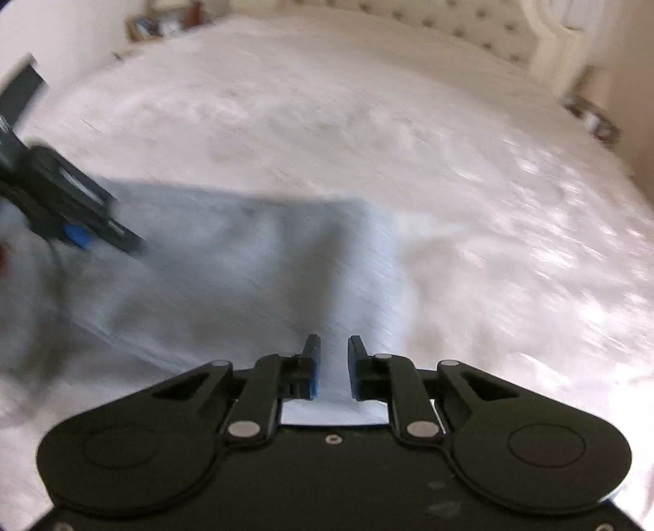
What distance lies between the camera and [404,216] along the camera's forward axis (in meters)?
0.305

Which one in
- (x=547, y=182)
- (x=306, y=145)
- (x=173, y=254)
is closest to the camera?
(x=173, y=254)

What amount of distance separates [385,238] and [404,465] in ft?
0.790

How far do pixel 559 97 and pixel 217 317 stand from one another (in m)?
1.686

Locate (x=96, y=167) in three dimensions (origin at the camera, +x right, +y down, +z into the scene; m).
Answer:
(-0.316, -0.137, 0.294)

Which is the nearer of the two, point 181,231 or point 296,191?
point 181,231

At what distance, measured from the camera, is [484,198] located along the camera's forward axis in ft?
1.166

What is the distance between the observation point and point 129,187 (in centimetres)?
27.9

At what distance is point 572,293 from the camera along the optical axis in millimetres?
276

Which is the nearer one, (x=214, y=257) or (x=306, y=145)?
(x=214, y=257)

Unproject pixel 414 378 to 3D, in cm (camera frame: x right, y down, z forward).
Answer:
(2.3, 3.1, 8.0)

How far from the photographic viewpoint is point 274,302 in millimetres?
222

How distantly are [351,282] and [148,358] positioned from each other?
0.166 m

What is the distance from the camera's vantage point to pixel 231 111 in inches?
16.15

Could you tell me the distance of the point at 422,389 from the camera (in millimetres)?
73

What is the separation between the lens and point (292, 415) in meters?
0.159

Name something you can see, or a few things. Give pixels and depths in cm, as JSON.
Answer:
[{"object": "tufted cream headboard", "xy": [469, 32], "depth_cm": 93.6}]
